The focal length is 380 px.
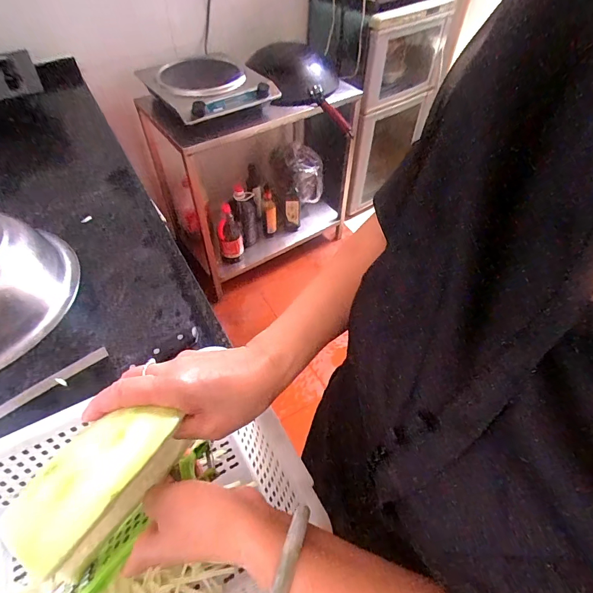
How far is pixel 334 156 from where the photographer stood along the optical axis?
1781mm

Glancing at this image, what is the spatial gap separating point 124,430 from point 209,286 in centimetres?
148.7

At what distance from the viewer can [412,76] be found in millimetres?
1829

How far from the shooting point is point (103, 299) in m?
0.64

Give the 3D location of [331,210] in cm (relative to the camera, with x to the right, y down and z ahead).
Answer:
(17.8, -43.5, 190.8)

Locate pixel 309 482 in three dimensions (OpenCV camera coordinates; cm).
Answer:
(1.1, 16.4, 33.3)

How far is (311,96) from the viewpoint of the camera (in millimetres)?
1330

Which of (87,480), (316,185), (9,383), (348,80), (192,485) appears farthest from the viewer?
(316,185)

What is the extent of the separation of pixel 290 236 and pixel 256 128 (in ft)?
2.02

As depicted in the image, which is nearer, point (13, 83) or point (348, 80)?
point (13, 83)

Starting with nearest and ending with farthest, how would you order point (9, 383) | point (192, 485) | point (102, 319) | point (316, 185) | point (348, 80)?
point (192, 485) → point (9, 383) → point (102, 319) → point (348, 80) → point (316, 185)

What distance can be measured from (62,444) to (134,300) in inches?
11.92

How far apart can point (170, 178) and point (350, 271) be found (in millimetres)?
1923

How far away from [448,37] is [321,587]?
227.6 centimetres

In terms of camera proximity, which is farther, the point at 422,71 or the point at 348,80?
the point at 422,71

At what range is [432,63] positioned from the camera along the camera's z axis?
1870mm

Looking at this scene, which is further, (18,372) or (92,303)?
(92,303)

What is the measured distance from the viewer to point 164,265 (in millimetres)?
682

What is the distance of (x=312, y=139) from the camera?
1672 millimetres

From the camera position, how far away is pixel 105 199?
83.5cm

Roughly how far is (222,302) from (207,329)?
120.4 centimetres

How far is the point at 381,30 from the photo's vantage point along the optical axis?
4.892 feet

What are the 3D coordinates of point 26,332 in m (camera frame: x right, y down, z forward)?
(-0.432, 0.057, 0.607)
